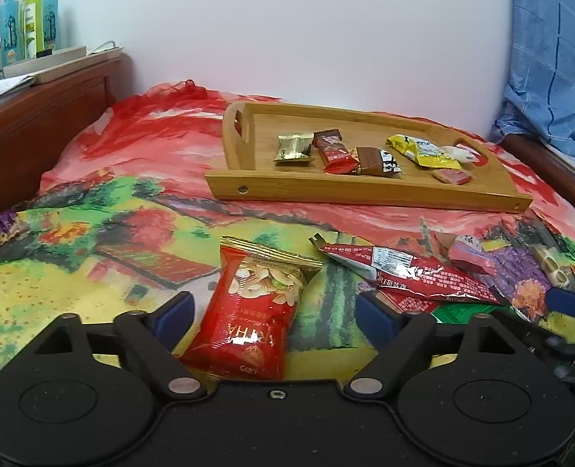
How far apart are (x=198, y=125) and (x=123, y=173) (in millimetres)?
155

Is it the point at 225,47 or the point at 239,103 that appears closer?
the point at 239,103

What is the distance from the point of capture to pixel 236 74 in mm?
612

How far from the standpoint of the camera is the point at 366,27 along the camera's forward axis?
55.5cm

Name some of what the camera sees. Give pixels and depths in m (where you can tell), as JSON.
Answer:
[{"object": "wooden tray", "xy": [304, 190], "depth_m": 0.262}, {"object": "colourful bedspread", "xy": [71, 291], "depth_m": 0.176}, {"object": "wooden headboard shelf", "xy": [30, 125], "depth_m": 0.283}, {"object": "red nut bag", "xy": [252, 312]}]

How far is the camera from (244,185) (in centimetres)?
25.4

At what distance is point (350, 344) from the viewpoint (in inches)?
6.84

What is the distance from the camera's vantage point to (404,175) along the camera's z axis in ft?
1.08

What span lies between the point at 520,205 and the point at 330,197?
253 millimetres

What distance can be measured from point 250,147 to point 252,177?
0.09 meters

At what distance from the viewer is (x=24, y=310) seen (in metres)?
0.16

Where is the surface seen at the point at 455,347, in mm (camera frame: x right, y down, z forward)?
(55, 38, 87)

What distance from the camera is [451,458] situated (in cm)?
3.8

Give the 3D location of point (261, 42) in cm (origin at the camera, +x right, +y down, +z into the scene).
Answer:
(-5.2, -40.8, 57.1)

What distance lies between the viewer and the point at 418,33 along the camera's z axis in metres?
0.56

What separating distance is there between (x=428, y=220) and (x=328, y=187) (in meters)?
0.10

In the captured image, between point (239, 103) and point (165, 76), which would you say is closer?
point (239, 103)

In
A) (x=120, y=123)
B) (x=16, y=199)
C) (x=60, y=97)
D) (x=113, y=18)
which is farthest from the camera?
(x=113, y=18)
